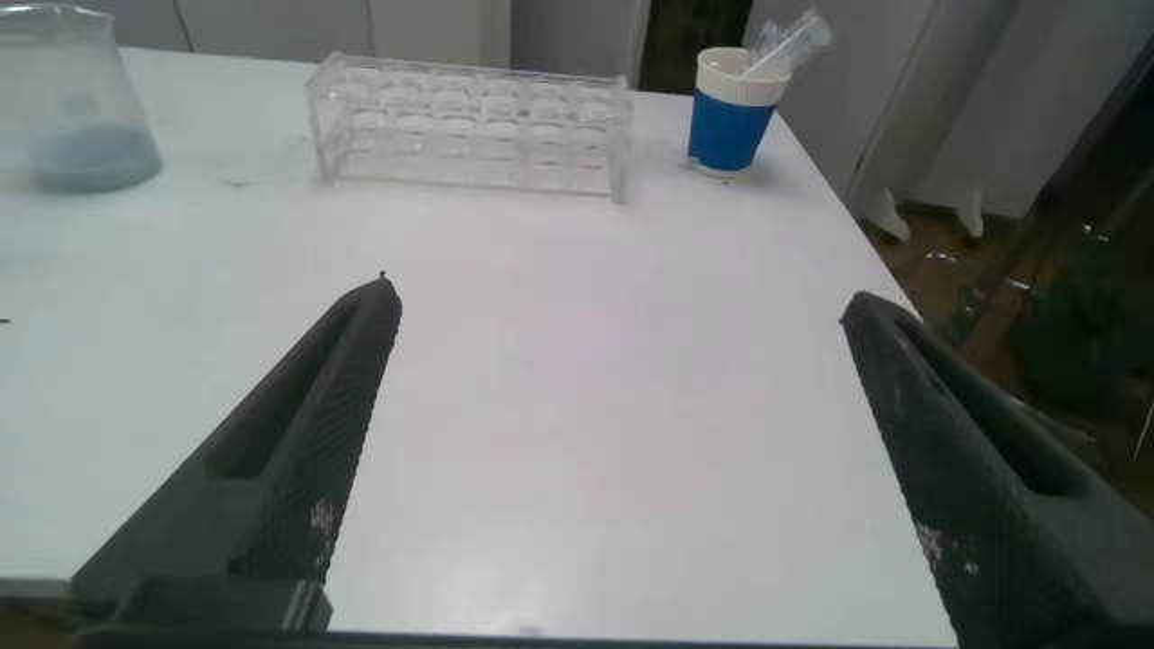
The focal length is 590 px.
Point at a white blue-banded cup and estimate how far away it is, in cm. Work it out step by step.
Pixel: (734, 100)
Opposite edges: (732, 172), (745, 48)
Apparent size = √((745 − 732)² + (172 − 48)²) = 125 px
Actual size ≈ 10.4 cm
Distance = focal length × actual size / apparent size = 590 × 10.4 / 125 = 49.1 cm
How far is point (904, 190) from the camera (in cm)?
180.8
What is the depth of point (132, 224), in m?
0.392
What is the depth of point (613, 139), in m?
0.466
